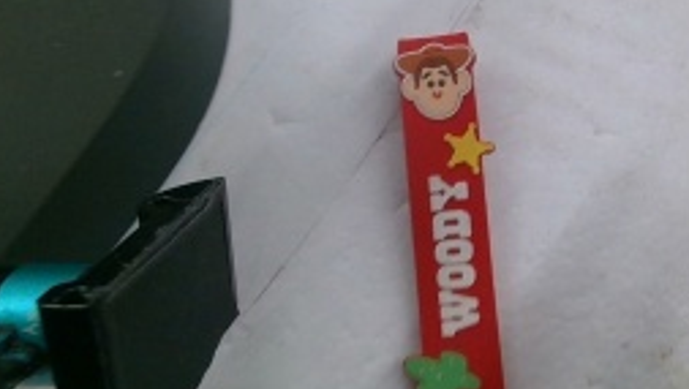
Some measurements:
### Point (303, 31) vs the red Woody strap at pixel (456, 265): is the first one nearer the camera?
no

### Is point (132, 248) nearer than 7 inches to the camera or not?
yes

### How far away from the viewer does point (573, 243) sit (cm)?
about 12.7 centimeters

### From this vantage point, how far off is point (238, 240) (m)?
about 0.137 meters

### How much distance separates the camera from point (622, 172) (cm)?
about 13.0 centimeters

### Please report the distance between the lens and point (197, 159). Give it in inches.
about 5.7 inches

